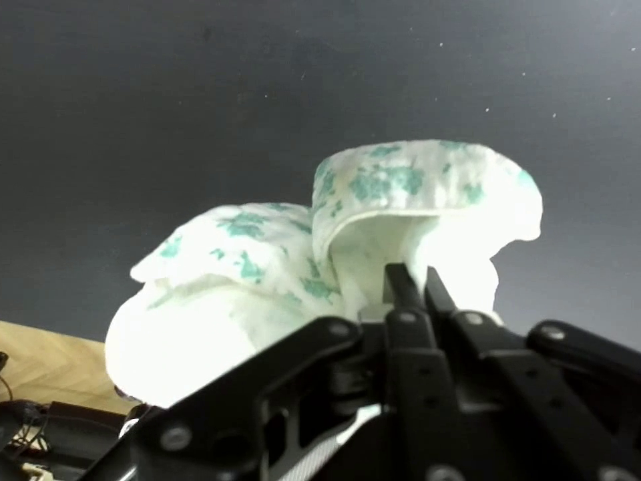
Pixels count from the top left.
Question: Does point column 294, row 95 lie farther from the camera than point column 8, row 234?
Answer: no

Question: how far away is point column 247, row 365 from the camera in this shot
Answer: roughly 4.1 inches

Question: Is it the case that point column 89, row 282 lies farther from the camera than point column 499, row 170?
Answer: yes

